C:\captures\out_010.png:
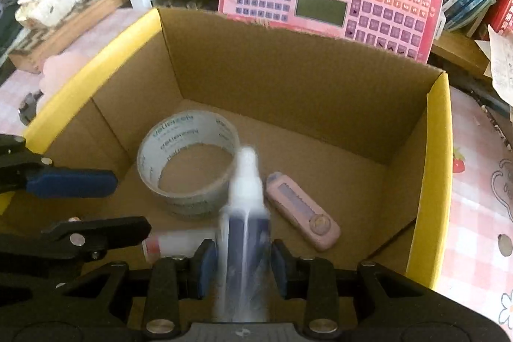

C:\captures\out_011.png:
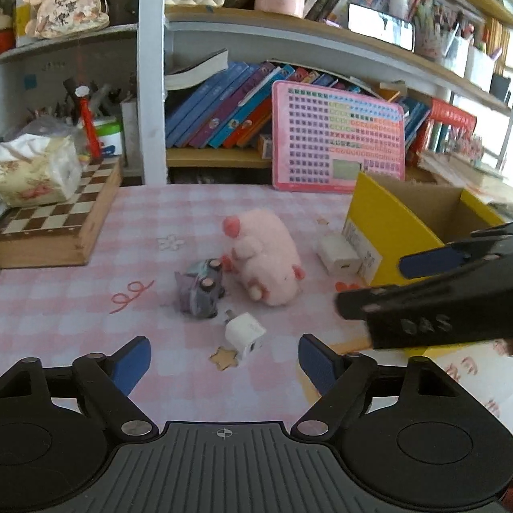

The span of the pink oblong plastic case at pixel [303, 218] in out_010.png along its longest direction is 8 centimetres.
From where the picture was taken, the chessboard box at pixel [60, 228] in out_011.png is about 33 centimetres away.
